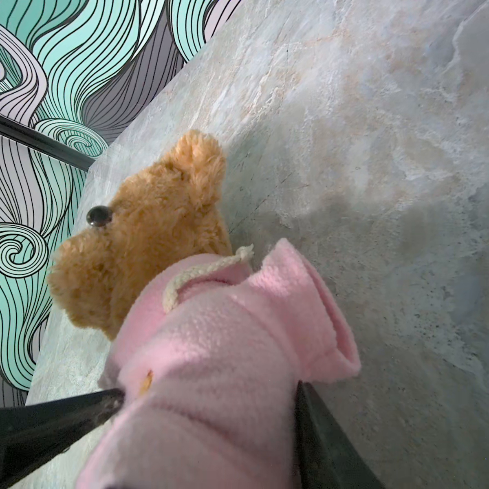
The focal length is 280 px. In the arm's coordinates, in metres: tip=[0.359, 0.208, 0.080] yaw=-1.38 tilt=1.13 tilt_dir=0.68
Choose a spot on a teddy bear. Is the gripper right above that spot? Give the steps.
Teddy bear: at (159, 223)
Spot straight below the gripper: (237, 397)
Error right in the picture ~ -0.061 m
Error up in the picture ~ 0.087 m
Picture right, in the arm's axes = (cos(yaw), sin(yaw)) = (cos(-1.38), sin(-1.38)) = (0.190, -0.982)
Picture up, in the arm's axes = (-sin(yaw), cos(yaw)) = (0.982, 0.190)
Move = error right * picture right + error up * picture up = -0.061 * (0.190, -0.982) + 0.087 * (0.982, 0.190) = (0.074, 0.076) m
Target = tip + move = (0.359, 0.208) + (0.074, 0.076) = (0.433, 0.284) m
Length of the move = sqrt(0.074**2 + 0.076**2) = 0.106 m
Lined up (within 0.02 m)? 0.106 >= 0.02, so no
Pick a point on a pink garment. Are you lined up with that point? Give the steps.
Pink garment: at (252, 333)
Spot straight below the gripper: (237, 397)
Error right in the picture ~ 0.017 m
Error up in the picture ~ 0.017 m
Picture right, in the arm's axes = (cos(yaw), sin(yaw)) = (cos(-1.38), sin(-1.38)) = (0.190, -0.982)
Picture up, in the arm's axes = (-sin(yaw), cos(yaw)) = (0.982, 0.190)
Move = error right * picture right + error up * picture up = 0.017 * (0.190, -0.982) + 0.017 * (0.982, 0.190) = (0.020, -0.013) m
Target = tip + move = (0.359, 0.208) + (0.020, -0.013) = (0.379, 0.195) m
Length of the move = sqrt(0.020**2 + (-0.013)**2) = 0.024 m
Lined up (within 0.02 m)? 0.024 >= 0.02, so no
